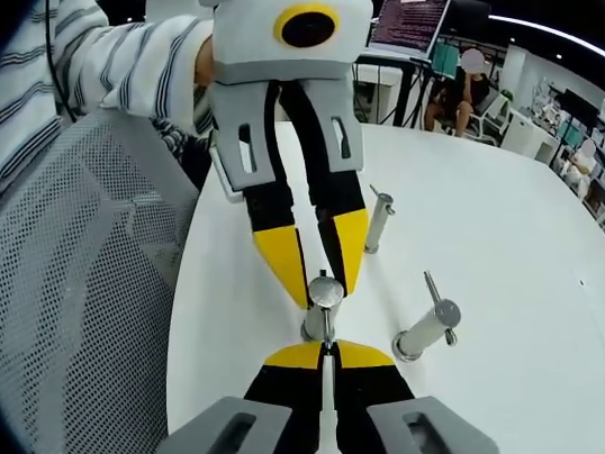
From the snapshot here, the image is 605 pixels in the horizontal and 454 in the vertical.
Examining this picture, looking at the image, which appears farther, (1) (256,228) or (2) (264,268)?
(2) (264,268)

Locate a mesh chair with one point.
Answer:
(89,300)

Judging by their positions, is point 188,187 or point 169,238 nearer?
point 169,238

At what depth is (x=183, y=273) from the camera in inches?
7.96

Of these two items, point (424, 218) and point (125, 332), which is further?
point (424, 218)

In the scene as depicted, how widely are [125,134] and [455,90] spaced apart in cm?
226.8

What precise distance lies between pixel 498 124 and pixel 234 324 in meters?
3.724

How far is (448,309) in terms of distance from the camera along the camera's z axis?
114mm

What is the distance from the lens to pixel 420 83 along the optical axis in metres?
1.393

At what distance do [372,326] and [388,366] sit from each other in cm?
10.1

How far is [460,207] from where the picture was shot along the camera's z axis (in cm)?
28.8

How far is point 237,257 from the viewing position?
21.7cm

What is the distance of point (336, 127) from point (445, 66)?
5.927 ft

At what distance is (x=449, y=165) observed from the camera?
378mm

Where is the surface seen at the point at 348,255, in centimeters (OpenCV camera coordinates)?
(2.4, 1.5, 12.3)

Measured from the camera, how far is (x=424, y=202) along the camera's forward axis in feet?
0.948

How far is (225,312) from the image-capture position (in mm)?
177

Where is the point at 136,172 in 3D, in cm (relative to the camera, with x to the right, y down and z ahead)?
(-17.9, -6.0, 20.7)
